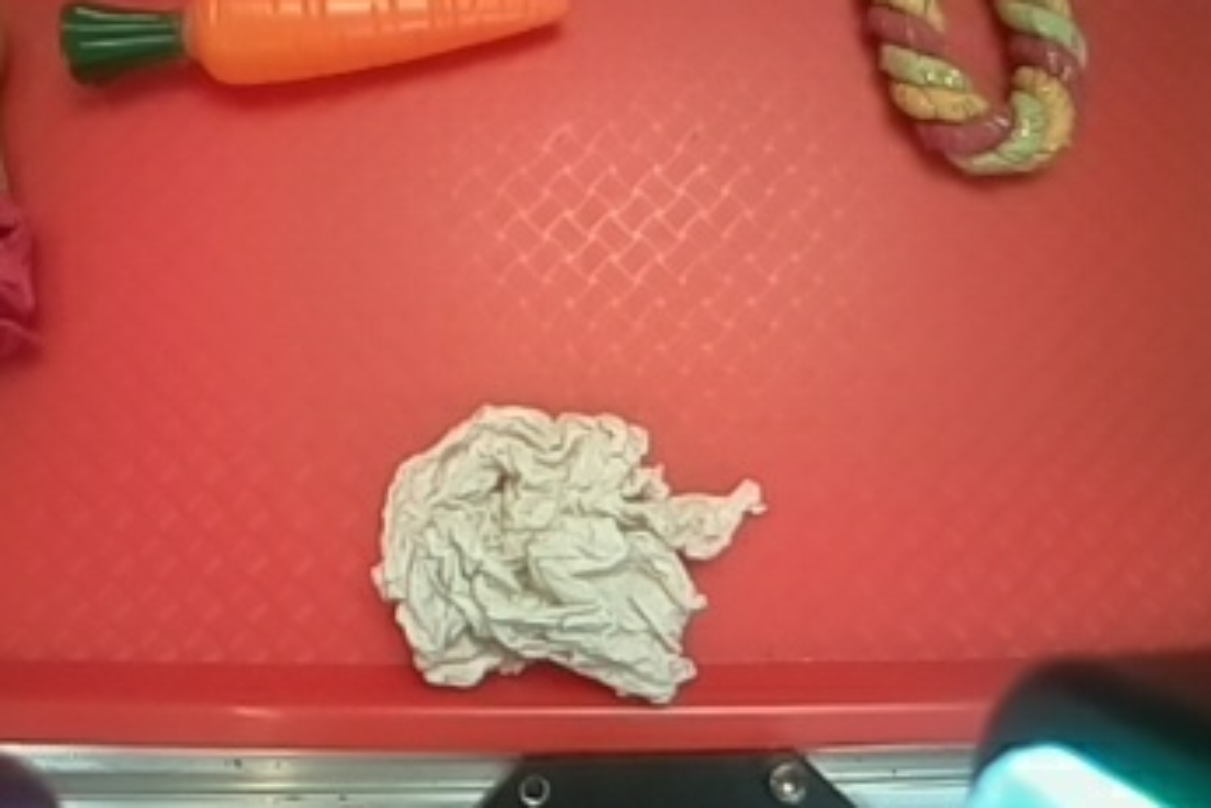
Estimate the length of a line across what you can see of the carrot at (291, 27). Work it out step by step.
Actual size ≈ 12.2 cm
Endpoints: (61, 27), (544, 27)
Apparent size = 544 − 61 = 483 px
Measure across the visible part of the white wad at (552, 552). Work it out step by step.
Actual size ≈ 7.4 cm
Endpoints: (379, 538), (689, 564)
Apparent size = √((689 − 379)² + (564 − 538)²) = 311 px
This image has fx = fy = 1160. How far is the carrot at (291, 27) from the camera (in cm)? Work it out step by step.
Distance from the camera = focal length × actual size / apparent size = 1160 × 12.2 / 483 = 29.3 cm
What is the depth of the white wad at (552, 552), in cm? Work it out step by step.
Distance from the camera = focal length × actual size / apparent size = 1160 × 7.4 / 311 = 27.6 cm
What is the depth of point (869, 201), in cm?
30.4
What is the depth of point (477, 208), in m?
0.303
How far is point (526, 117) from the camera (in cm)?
30.5
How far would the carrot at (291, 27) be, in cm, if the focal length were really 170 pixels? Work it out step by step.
Distance from the camera = focal length × actual size / apparent size = 170 × 12.2 / 483 = 4.3 cm
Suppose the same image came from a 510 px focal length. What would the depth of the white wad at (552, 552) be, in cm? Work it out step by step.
Distance from the camera = focal length × actual size / apparent size = 510 × 7.4 / 311 = 12.1 cm
